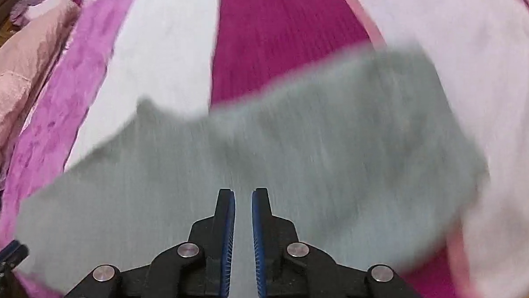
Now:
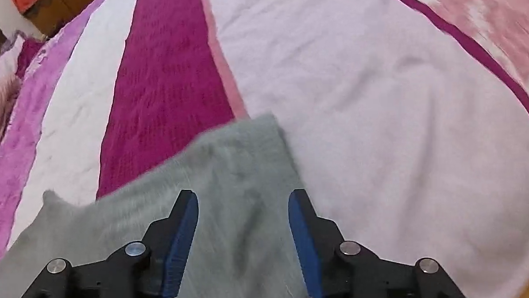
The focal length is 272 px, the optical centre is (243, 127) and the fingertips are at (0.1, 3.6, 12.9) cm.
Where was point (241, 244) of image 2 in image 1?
[403, 159]
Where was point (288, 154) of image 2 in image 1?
[439, 82]
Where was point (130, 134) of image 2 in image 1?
[250, 46]
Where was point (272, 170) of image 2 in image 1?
[431, 95]
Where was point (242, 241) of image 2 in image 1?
[404, 157]
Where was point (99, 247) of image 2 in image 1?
[214, 159]
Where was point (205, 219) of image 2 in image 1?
[365, 132]
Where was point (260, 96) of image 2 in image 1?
[394, 29]
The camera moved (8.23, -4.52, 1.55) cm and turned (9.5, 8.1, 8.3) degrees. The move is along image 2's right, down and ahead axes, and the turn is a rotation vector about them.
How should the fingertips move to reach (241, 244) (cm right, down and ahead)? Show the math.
Same point in image 1: (403, 159)
Lens distortion: too large to triangulate
Estimated depth ≈ 15.1 cm
Right of the camera ≈ -0.1 cm
Down from the camera ≈ 6.9 cm
From the fingertips = (right, down, depth) − fingertips = (-0.1, 6.9, 15.1) − (0.1, 3.6, 12.9) = (-0.2, 3.3, 2.2) cm
Would closing now pinch that exact spot? no
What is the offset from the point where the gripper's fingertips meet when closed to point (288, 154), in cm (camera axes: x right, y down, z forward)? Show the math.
Same point in image 1: (439, 82)
Lens distortion: too large to triangulate
Estimated depth ≈ 17.1 cm
Right of the camera = (x − centre x) × depth / focal length = (288 − 243) × 17.1 / 272 = 2.8 cm
Down from the camera = (y − centre y) × depth / focal length = (154 − 127) × 17.1 / 272 = 1.7 cm
From the fingertips = (right, down, depth) − fingertips = (2.8, 1.7, 17.1) − (0.1, 3.6, 12.9) = (2.7, -1.9, 4.2) cm
Would closing now pinch that exact spot? no
